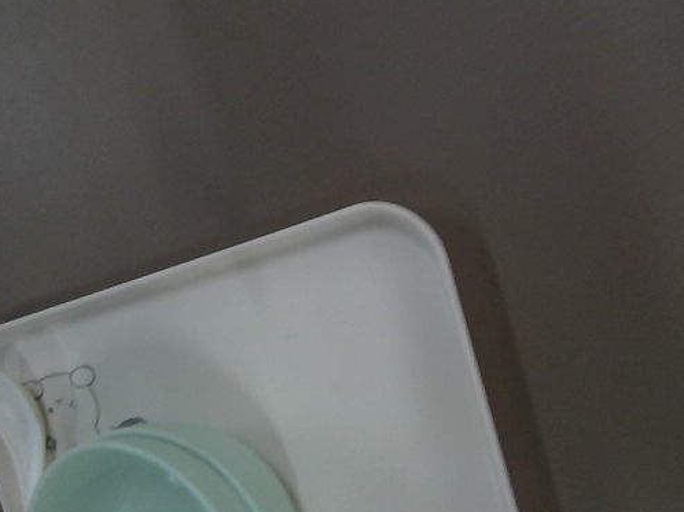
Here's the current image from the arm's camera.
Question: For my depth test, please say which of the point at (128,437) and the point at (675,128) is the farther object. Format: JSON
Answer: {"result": "point at (128,437)"}

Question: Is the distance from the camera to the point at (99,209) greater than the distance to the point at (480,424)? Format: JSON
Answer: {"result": true}

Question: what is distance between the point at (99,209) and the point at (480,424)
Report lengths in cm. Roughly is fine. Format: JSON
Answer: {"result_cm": 23}

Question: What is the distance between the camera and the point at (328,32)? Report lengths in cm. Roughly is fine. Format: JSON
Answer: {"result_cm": 29}

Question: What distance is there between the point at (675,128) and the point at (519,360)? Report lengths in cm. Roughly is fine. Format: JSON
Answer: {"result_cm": 11}

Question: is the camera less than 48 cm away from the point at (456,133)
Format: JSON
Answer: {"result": true}

